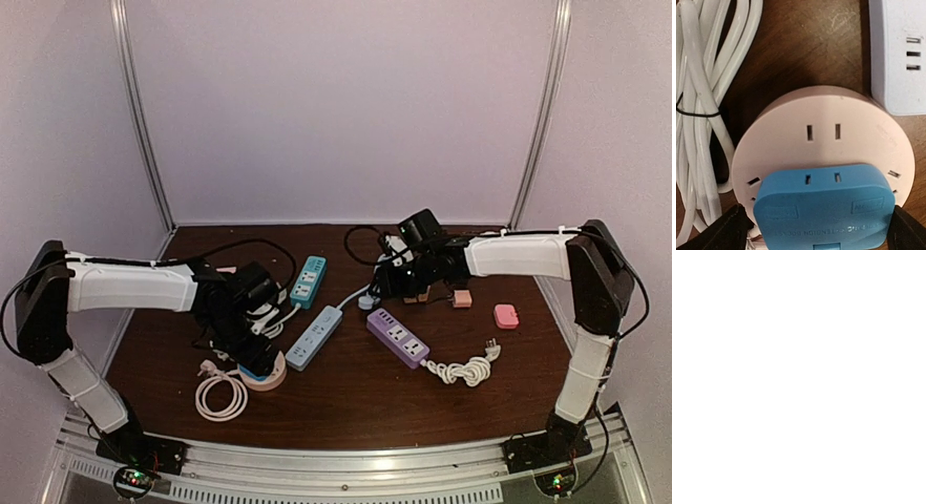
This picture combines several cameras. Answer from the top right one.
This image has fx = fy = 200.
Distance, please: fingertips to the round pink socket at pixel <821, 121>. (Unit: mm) 51 mm
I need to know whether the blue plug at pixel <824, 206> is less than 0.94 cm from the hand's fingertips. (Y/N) N
